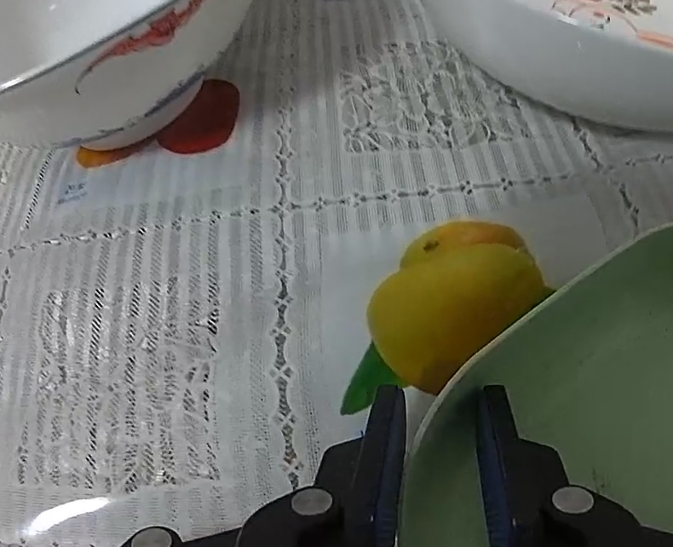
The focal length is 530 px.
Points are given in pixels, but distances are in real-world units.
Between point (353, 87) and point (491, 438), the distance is 7 in.
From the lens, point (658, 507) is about 5 in away.
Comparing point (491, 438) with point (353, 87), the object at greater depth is point (353, 87).
